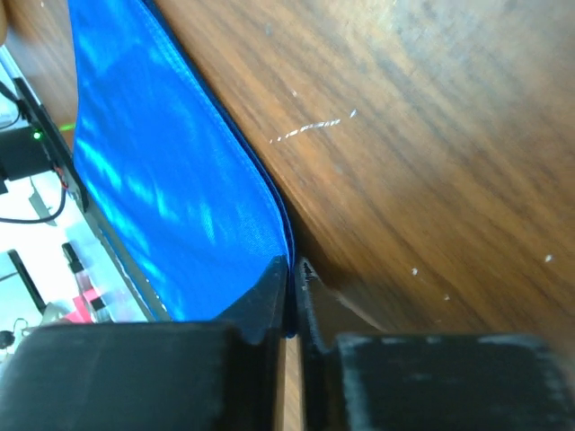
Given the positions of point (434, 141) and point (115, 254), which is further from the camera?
point (115, 254)

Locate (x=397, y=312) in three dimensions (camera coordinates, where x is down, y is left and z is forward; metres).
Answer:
(0.033, -0.037, 0.125)

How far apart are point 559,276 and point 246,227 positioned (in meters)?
0.126

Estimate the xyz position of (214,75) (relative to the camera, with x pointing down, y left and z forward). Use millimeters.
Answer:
(-61, 34, 148)

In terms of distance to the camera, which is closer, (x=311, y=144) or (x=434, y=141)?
(x=434, y=141)

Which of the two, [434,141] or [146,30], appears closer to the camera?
[434,141]

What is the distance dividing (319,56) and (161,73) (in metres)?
0.104

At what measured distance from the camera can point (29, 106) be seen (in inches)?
18.33

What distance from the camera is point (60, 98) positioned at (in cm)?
37.0

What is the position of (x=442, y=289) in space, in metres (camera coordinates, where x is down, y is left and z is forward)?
(0.021, -0.045, 0.107)

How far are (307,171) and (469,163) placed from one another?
58 mm

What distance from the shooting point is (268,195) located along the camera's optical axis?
0.147 m

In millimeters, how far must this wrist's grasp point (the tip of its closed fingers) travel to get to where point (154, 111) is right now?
120

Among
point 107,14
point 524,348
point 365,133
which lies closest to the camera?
point 524,348

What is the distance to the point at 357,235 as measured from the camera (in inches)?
4.89

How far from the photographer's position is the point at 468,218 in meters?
0.091

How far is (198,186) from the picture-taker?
193mm

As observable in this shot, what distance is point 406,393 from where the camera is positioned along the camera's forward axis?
0.030m

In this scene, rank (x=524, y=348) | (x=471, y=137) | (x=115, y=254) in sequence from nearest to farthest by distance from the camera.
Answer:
(x=524, y=348)
(x=471, y=137)
(x=115, y=254)

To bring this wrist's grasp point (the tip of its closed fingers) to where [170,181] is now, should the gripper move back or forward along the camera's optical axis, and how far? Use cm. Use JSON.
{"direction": "forward", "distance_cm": 6.9}

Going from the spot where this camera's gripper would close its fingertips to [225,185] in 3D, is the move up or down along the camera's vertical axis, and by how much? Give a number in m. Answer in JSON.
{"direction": "up", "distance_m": 0.035}

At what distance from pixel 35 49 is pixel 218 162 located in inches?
13.46

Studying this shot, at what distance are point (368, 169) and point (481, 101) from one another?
0.038 m

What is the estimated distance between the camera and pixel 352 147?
0.360 ft

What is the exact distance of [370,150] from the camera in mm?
105

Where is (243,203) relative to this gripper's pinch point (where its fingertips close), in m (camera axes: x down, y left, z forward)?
(-0.026, 0.023, 0.017)

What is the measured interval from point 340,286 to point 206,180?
0.090m
